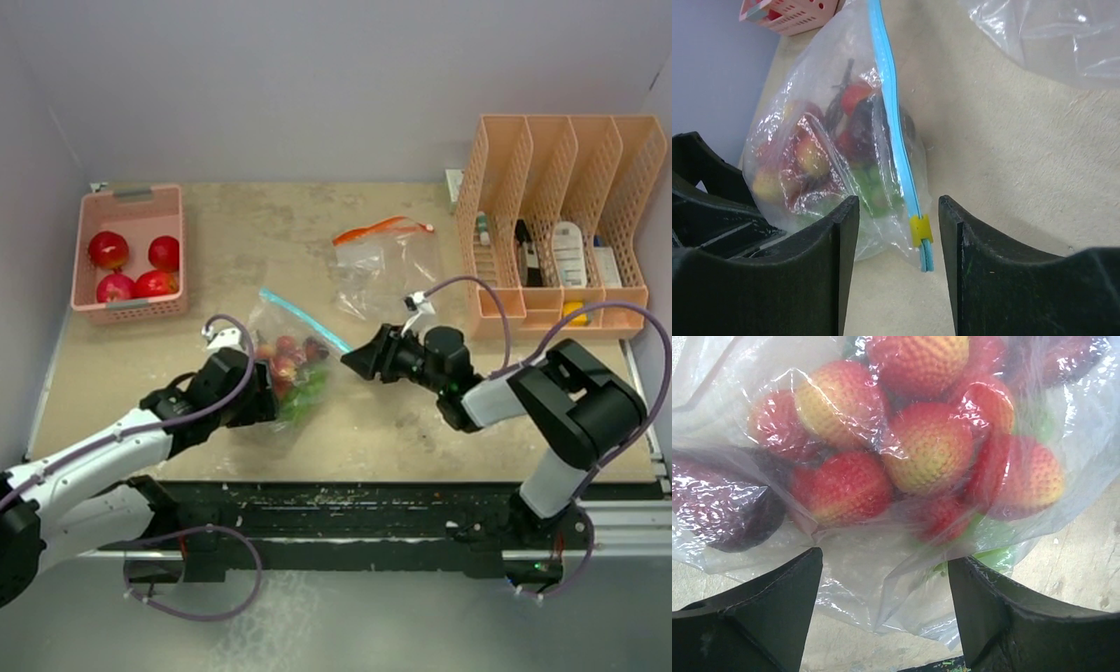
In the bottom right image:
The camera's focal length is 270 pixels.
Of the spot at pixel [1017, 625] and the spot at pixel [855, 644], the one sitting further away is the spot at pixel [855, 644].
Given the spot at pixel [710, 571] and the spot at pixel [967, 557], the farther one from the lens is the spot at pixel [710, 571].
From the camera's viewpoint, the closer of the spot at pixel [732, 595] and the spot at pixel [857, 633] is the spot at pixel [732, 595].
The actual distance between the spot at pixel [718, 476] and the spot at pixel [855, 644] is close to 14.7 centimetres.
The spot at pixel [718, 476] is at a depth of 15.9 centimetres.
